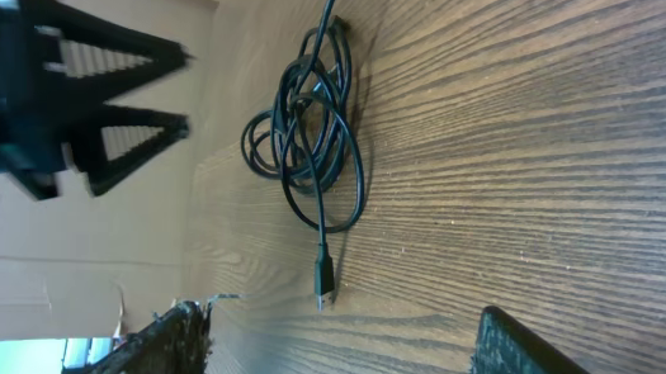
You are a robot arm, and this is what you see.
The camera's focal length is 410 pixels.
nearer the camera? the spot at [329, 277] or the spot at [400, 156] Answer: spot at [400, 156]
Need the closer of the spot at [391, 197] and the spot at [655, 51] to the camera. Answer: spot at [655, 51]
Which sits in front relative to the camera, the spot at [192, 175] or the spot at [359, 89]? Answer: spot at [359, 89]
Tell me the distance from the camera to the spot at [396, 80]. (Unit: centimetres) Number only. Answer: 26.4
Distance of the spot at [192, 175] relative to the spot at [329, 277]? (Unit: centimetres) Number only. Answer: 72.3
Kindly provide the distance between the spot at [391, 197] and the spot at [396, 80]. (Unit: centimetres) Number only. Answer: 7.6
